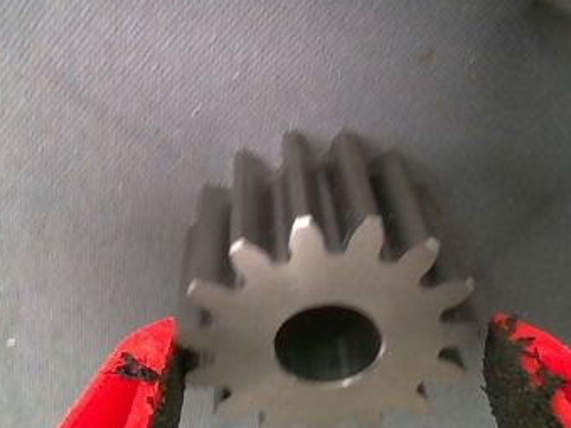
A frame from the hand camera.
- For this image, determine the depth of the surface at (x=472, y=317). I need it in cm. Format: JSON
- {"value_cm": 8.7}
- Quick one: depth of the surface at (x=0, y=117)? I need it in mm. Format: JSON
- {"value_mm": 96}
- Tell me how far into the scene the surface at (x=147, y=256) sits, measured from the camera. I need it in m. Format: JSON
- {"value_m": 0.111}
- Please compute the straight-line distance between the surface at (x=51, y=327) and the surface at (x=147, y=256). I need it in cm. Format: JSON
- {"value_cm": 2.4}
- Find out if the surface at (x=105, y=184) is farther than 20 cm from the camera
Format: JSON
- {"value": false}
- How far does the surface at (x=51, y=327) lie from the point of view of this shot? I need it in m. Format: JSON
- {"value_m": 0.118}
